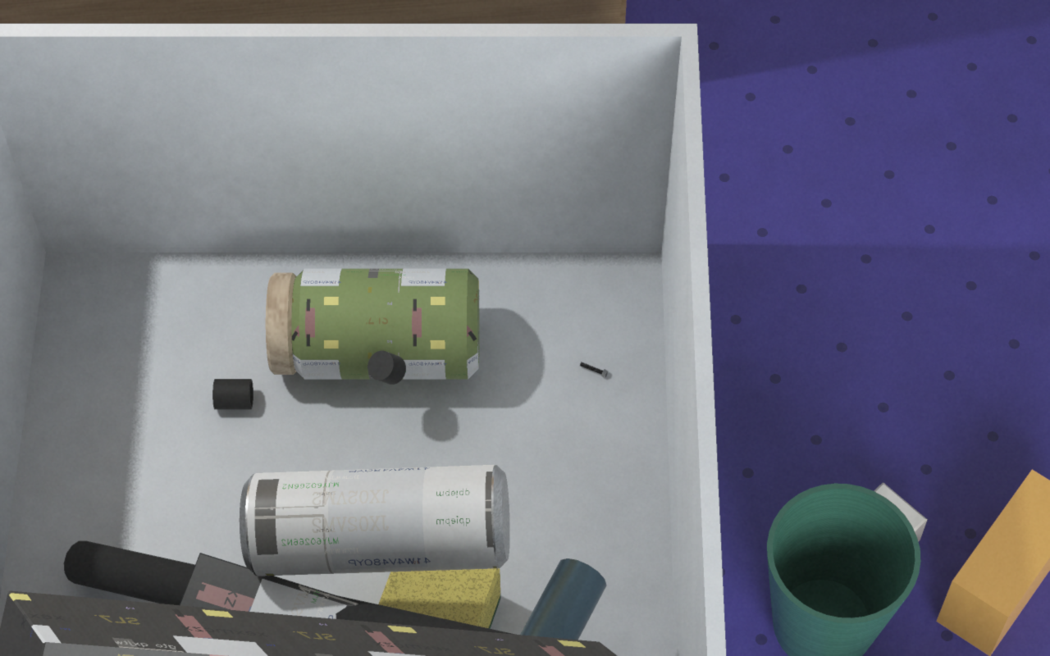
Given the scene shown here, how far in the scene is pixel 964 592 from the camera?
1213 millimetres

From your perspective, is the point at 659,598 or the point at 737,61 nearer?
the point at 659,598

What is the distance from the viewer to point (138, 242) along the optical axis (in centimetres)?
137.4

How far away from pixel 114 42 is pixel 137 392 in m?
0.234

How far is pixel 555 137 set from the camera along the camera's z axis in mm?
1276

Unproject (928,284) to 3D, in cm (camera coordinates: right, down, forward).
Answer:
(24.9, -2.7, 137.4)

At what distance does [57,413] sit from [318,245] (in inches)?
7.45

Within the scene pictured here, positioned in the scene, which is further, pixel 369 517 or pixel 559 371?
pixel 559 371

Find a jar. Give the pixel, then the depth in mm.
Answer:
(372, 320), 1286 mm

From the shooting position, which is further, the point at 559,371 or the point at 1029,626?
the point at 559,371

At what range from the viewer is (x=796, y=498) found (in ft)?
3.912

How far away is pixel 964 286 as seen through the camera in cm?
137.3

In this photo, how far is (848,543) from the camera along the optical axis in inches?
48.61

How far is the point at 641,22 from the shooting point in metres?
1.478

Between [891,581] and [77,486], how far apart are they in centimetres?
47.2

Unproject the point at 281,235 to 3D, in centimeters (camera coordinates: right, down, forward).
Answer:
(-14.9, -5.7, 136.7)

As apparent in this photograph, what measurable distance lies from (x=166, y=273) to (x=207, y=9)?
0.547ft

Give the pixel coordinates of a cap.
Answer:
[386,367]

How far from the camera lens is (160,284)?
137.2 centimetres
